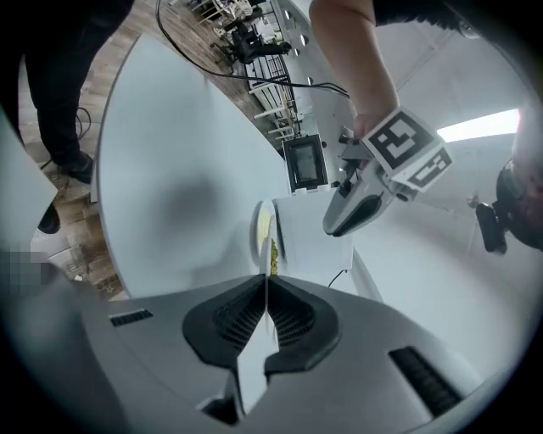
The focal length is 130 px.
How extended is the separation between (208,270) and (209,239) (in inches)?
1.53

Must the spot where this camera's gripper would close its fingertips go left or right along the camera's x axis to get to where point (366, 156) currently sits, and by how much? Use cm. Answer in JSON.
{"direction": "right", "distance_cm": 11.9}

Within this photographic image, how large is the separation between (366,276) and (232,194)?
5.836 ft

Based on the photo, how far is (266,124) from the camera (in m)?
3.569

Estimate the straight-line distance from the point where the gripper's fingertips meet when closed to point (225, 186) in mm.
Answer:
145

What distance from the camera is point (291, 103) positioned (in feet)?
8.708

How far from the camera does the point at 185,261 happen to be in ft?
0.370

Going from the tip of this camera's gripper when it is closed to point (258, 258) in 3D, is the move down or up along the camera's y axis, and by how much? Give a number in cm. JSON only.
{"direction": "down", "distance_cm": 4.7}

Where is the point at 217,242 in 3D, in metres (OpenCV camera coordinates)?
(-0.070, 0.039, 0.164)

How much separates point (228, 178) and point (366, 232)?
2.702m

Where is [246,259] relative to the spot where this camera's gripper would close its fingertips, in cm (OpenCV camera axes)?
(-3.6, 3.2, 12.0)

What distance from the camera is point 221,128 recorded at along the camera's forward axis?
193 mm

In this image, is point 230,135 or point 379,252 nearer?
point 230,135

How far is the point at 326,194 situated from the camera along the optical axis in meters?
0.390

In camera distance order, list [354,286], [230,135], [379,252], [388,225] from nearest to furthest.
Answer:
1. [230,135]
2. [354,286]
3. [379,252]
4. [388,225]

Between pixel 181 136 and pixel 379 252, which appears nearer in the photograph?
pixel 181 136

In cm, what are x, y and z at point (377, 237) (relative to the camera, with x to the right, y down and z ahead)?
(185.8, 41.7, 179.6)

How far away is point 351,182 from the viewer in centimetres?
15.3

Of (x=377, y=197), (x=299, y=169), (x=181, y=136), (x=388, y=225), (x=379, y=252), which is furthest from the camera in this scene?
(x=388, y=225)

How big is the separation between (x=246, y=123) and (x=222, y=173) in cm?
20.5

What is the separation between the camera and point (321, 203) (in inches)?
15.67

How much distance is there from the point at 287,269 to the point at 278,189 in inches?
13.25

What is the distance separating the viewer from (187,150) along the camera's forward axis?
5.07 inches

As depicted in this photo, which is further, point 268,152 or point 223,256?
point 268,152

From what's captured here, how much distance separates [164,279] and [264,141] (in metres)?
0.481

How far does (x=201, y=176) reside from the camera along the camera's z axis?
14.9 centimetres

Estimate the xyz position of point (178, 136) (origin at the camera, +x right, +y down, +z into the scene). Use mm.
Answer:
(-103, -88, 115)
